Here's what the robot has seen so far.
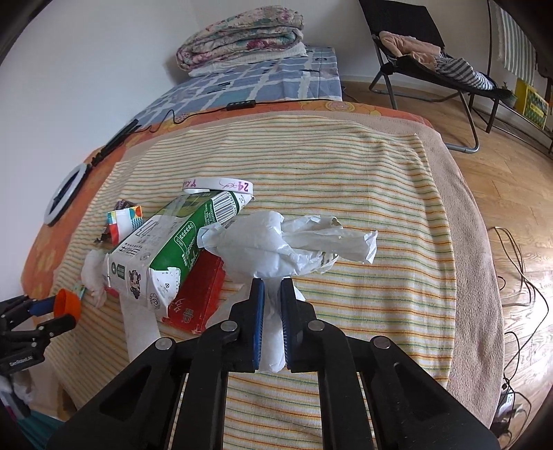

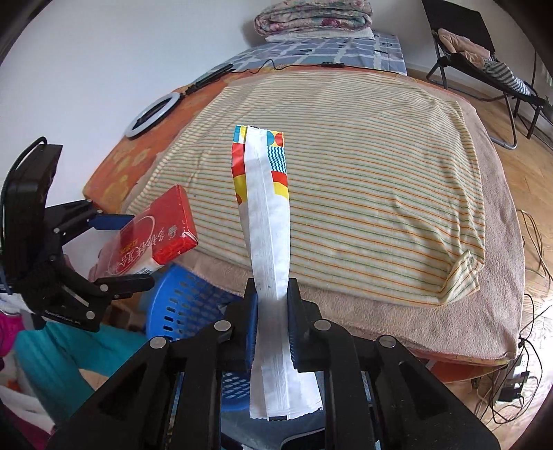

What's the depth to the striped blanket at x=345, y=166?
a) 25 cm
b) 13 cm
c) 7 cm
a) 25 cm

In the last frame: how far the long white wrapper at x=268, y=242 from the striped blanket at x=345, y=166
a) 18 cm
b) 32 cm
a) 18 cm

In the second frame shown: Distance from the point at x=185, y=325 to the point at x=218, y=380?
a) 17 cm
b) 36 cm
b) 36 cm

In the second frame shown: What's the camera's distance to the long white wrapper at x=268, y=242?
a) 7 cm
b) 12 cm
b) 12 cm

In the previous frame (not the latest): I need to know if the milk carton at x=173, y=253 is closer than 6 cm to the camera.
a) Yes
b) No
b) No

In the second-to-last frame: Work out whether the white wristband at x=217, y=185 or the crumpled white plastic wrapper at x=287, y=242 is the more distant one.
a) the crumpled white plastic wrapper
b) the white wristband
b) the white wristband

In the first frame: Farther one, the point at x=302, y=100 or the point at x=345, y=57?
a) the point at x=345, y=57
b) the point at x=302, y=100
a) the point at x=345, y=57

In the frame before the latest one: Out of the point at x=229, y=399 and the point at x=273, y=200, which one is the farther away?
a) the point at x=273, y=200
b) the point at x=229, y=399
a) the point at x=273, y=200

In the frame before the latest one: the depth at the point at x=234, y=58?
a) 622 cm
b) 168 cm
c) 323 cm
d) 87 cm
d) 87 cm

